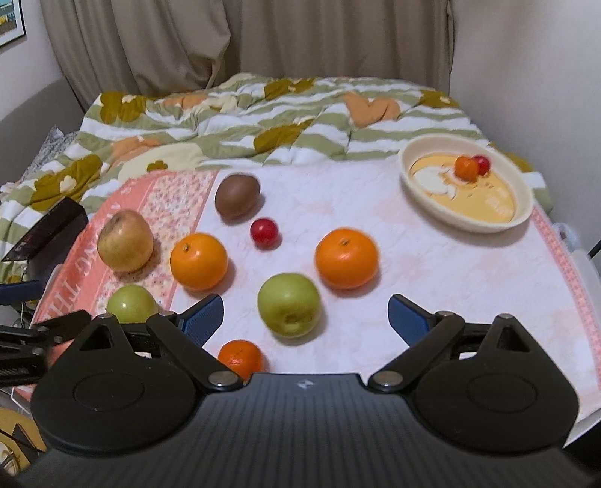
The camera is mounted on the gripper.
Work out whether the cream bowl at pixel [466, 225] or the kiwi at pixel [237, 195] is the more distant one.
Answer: the kiwi
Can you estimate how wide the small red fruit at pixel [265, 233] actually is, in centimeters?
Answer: 2.9 centimeters
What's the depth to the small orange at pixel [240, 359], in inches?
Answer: 7.5 inches
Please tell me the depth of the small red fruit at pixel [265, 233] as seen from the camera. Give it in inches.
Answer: 11.4 inches
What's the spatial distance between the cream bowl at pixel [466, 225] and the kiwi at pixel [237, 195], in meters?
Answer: 0.261 meters
